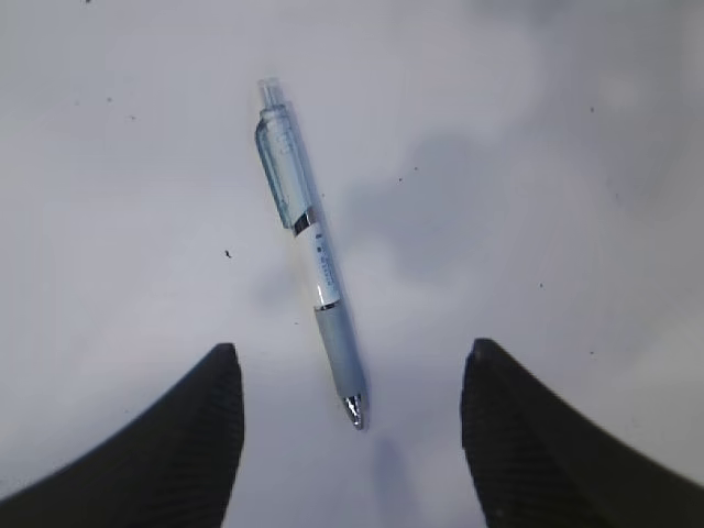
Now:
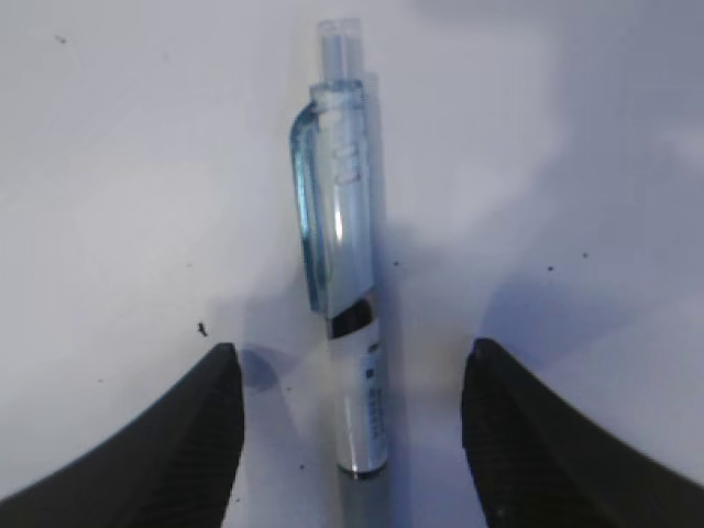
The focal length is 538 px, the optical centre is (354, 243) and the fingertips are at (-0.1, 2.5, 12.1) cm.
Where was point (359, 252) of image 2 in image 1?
[300, 189]
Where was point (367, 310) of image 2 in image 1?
[311, 217]
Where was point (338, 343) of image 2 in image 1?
[299, 237]
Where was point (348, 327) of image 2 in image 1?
[302, 227]
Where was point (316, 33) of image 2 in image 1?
[257, 86]
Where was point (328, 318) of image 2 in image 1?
[292, 226]
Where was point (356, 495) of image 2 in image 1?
[326, 320]
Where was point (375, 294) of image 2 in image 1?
[314, 209]
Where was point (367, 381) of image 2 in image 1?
[319, 253]
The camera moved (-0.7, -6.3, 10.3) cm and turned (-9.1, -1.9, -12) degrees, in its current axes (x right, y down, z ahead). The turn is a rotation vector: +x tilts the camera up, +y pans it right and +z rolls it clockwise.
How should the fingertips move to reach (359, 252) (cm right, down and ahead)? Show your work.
Match in image 1: (300, 189)
Lens distortion: small
Corrected for the turn = (300, 189) rotated by (9.1, 1.9, 12) degrees = (338, 93)
Parallax in y = 93 - 252 = -159 px
Pixels from centre = 93 - 243 = -150 px
Depth = (focal length * move down - pixels from centre * move ahead) / parallax = (538 * (-6.3) - (-150) * 10.3) / (-159) = (-3389.4 - (-1545)) / (-159) = -1844.4 / (-159) = 11.6 cm
Right of the camera = (x - centre x) * depth / focal length = (359 - 354) * 11.6 / 538 = 0.1 cm
Down from the camera = (y - centre y) * depth / focal length = (252 - 243) * 11.6 / 538 = 0.2 cm
From the fingertips = (right, down, depth) - fingertips = (0.1, 0.2, 11.6) - (-0.1, 2.5, 12.1) = (0.2, -2.3, -0.5) cm
Is that point where the fingertips would close? no
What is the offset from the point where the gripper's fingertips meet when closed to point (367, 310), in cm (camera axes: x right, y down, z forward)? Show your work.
Match in image 1: (311, 217)
Lens distortion: small
Corrected for the turn = (311, 217) rotated by (9.1, 1.9, 12) degrees = (344, 124)
Parallax in y = 124 - 310 = -186 px
Pixels from centre = 124 - 243 = -119 px
Depth = (focal length * move down - pixels from centre * move ahead) / parallax = (538 * (-6.3) - (-119) * 10.3) / (-186) = (-3389.4 - (-1225.7)) / (-186) = -2163.7 / (-186) = 11.6 cm
Right of the camera = (x - centre x) * depth / focal length = (367 - 354) * 11.6 / 538 = 0.3 cm
Down from the camera = (y - centre y) * depth / focal length = (310 - 243) * 11.6 / 538 = 1.4 cm
From the fingertips = (right, down, depth) - fingertips = (0.3, 1.4, 11.6) - (-0.1, 2.5, 12.1) = (0.4, -1.1, -0.5) cm
Is that point where the fingertips would close? maybe
